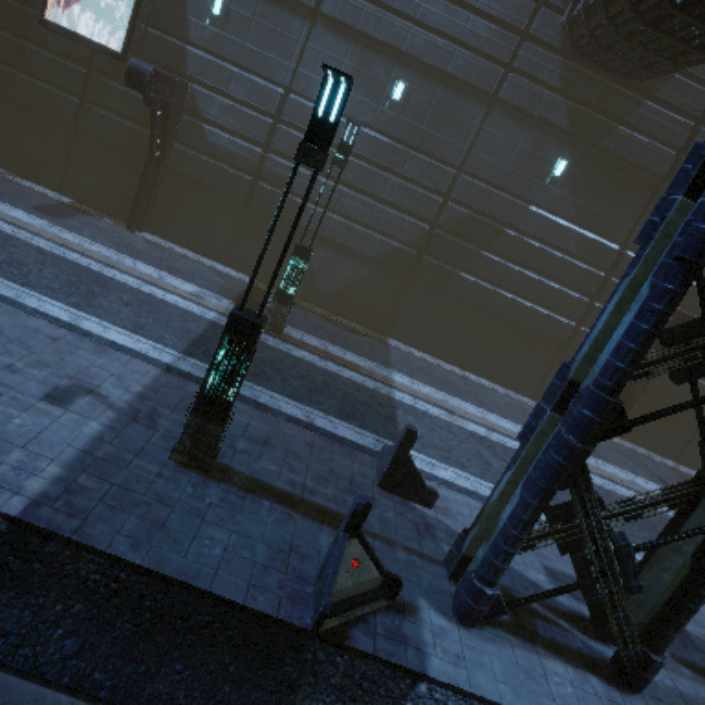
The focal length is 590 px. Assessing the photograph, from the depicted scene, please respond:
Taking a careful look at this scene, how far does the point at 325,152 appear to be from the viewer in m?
7.36

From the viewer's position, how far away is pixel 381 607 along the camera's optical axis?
297 inches

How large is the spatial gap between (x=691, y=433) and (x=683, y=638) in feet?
44.0

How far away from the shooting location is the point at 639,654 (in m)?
8.04

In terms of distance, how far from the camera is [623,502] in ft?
28.5

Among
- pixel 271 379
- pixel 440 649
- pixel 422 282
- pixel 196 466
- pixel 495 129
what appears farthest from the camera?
pixel 422 282

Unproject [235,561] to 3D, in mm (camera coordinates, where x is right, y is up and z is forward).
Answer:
(-1474, -2620, 7196)

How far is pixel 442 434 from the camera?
14.3m

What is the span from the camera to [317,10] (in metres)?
18.2

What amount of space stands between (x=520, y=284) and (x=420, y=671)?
1536cm

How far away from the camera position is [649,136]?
18.7m

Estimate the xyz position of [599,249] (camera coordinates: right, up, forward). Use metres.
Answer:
(8.11, 3.34, 19.70)

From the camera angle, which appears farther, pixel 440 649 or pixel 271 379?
pixel 271 379

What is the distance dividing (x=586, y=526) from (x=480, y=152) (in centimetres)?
1448

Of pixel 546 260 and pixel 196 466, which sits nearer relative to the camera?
pixel 196 466

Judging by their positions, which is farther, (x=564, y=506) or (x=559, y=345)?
(x=559, y=345)

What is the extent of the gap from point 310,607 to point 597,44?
16.0m

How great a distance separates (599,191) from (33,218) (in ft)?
56.4

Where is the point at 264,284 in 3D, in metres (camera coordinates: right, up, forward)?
(-3.07, 2.31, 20.26)

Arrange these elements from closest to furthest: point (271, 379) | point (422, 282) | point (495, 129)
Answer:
1. point (271, 379)
2. point (495, 129)
3. point (422, 282)

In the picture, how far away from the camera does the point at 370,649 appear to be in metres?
6.83

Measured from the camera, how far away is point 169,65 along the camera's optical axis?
1834 cm

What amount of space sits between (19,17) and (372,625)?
66.7 ft
